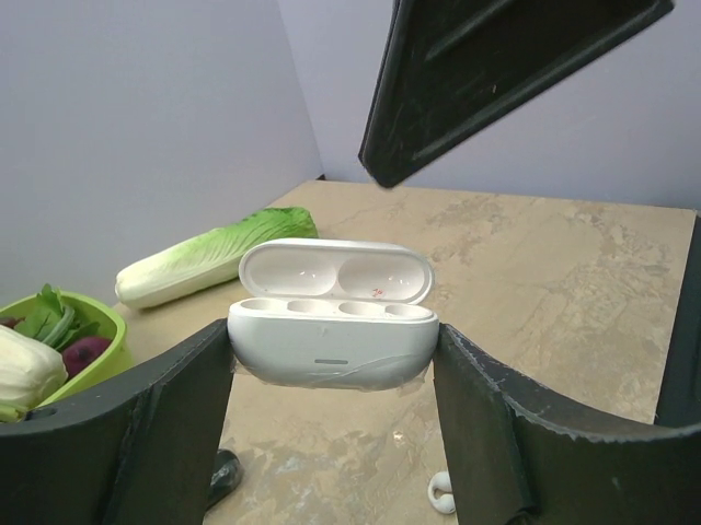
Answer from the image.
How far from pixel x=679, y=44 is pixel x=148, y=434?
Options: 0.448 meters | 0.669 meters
0.669 meters
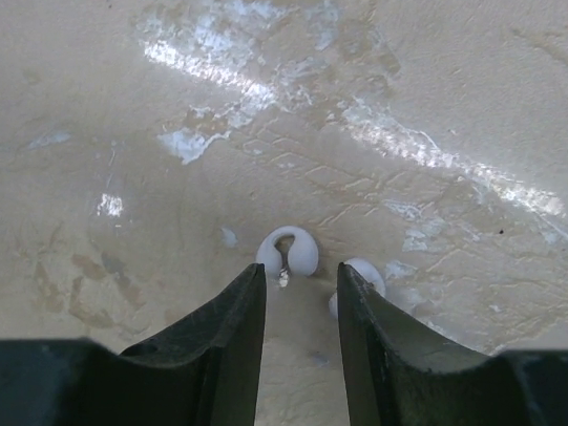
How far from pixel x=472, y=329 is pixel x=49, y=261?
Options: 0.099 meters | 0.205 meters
0.205 meters
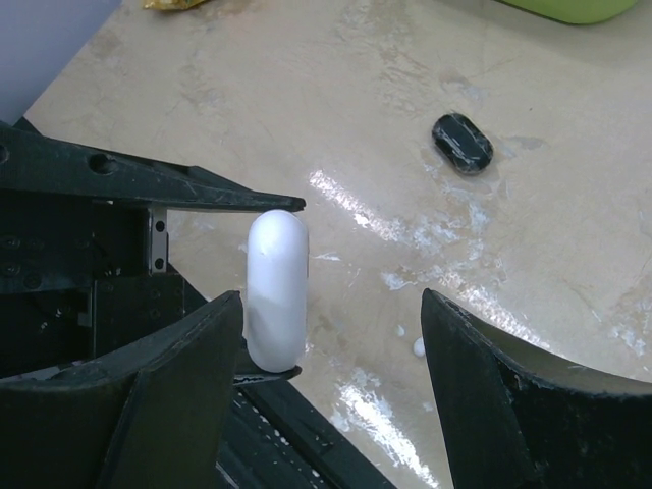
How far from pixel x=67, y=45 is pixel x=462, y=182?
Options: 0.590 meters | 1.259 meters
0.590 meters
